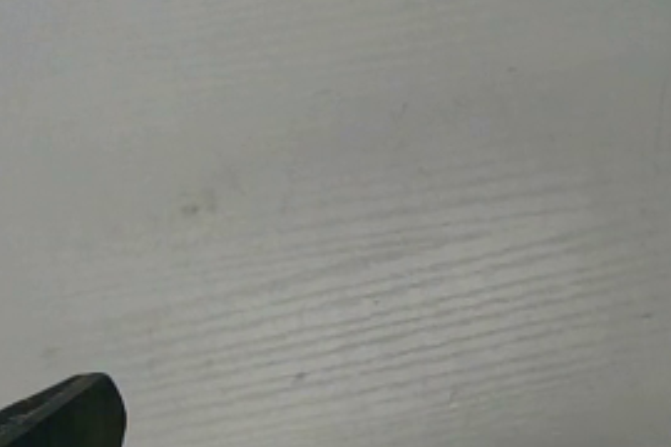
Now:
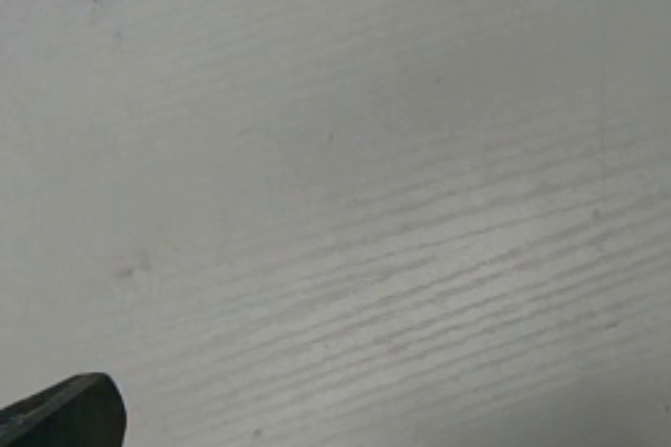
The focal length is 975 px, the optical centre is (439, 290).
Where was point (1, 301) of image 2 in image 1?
[64, 222]
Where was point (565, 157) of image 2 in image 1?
[621, 155]
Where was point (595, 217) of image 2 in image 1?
[642, 213]
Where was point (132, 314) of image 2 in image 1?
[192, 249]
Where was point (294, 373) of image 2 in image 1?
[342, 324]
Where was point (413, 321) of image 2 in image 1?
[461, 289]
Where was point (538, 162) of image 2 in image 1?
[595, 156]
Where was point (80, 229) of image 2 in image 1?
[151, 163]
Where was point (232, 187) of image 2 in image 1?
[304, 142]
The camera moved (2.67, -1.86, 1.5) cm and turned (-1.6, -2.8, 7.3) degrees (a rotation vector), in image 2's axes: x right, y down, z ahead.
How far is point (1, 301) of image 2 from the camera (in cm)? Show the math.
Same point in image 1: (64, 222)
Lens distortion: small
With the camera's turn undone = (64, 222) rotated by (1.6, 2.8, -7.3) degrees = (110, 241)
Disparity in x = 110 − 1 = 109 px
Pixels from centre = 110 − 439 = -329 px
Depth = (focal length × move right − pixels from centre × move ahead) ÷ disparity = (975 × 2.67 − (-329) × 1.5) ÷ 109 = (2603.25 − (-493.5)) ÷ 109 = 3096.75 ÷ 109 = 28.4 cm
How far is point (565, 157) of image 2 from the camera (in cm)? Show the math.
Same point in image 1: (621, 155)
Lens distortion: small
With the camera's turn undone = (621, 155) rotated by (1.6, 2.8, -7.3) degrees = (651, 100)
Disparity in x = 651 − 565 = 86 px
Pixels from centre = 651 − 439 = 212 px
Depth = (focal length × move right − pixels from centre × move ahead) ÷ disparity = (975 × 2.67 − 212 × 1.5) ÷ 86 = (2603.25 − 318) ÷ 86 = 2285.25 ÷ 86 = 26.6 cm
